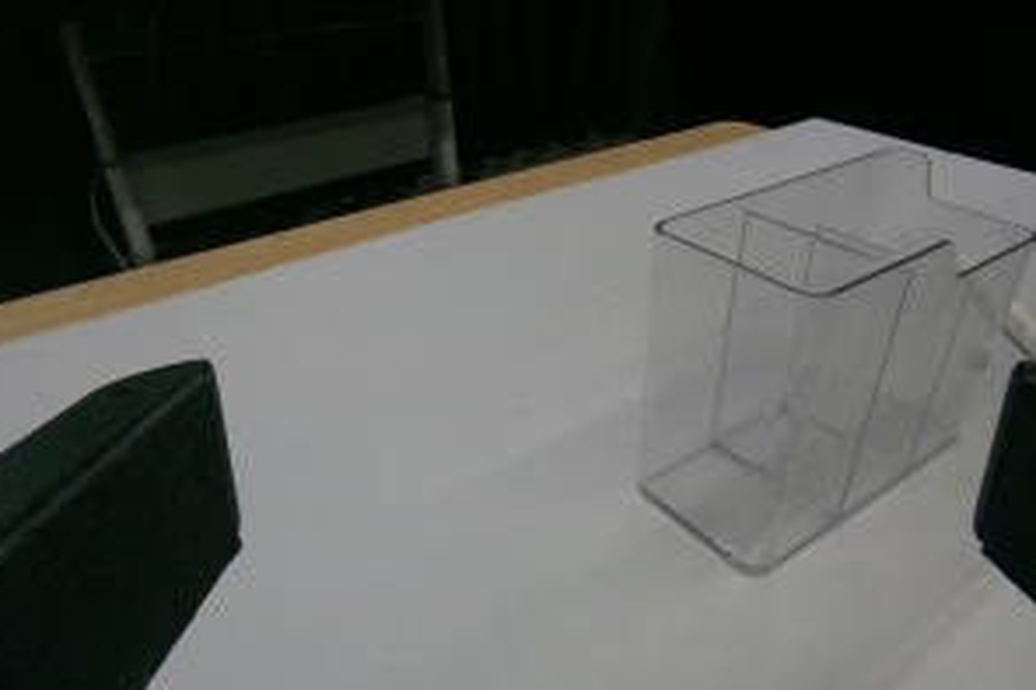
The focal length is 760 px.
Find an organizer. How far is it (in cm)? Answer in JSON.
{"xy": [820, 380], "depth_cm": 20.9}
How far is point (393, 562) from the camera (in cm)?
26.4
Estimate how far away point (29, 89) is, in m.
1.569
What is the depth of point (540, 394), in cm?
34.7
